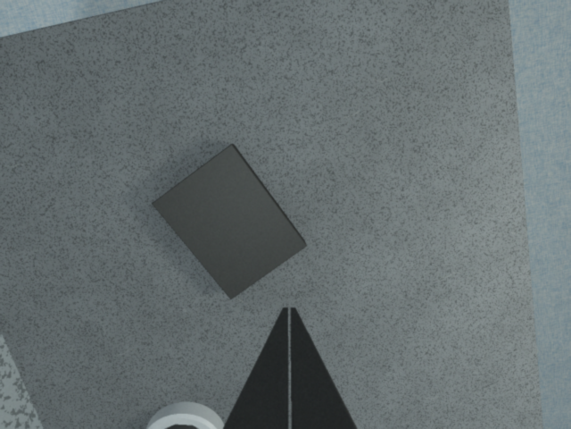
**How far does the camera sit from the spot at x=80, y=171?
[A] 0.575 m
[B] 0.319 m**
B

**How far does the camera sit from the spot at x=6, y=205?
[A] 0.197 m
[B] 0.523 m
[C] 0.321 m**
C

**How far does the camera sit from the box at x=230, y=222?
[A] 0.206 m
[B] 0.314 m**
B

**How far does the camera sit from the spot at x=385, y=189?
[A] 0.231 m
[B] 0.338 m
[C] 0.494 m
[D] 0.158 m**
B

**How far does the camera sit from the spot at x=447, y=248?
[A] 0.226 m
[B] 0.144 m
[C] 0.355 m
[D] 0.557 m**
C

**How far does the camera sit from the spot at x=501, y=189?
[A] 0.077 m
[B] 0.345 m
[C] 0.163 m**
B

